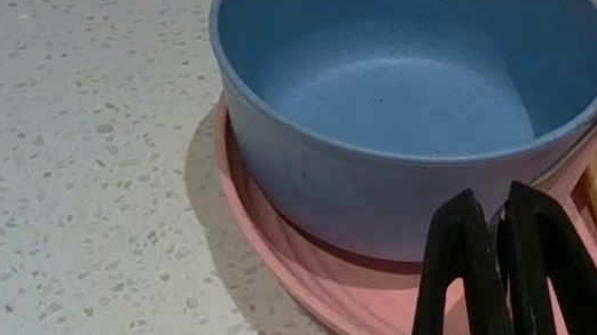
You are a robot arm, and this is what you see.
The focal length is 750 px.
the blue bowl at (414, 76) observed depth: 24.1 centimetres
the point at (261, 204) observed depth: 21.0 centimetres
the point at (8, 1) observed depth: 33.6 centimetres
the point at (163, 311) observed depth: 21.5 centimetres
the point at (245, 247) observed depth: 23.2 centimetres
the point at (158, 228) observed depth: 23.9 centimetres
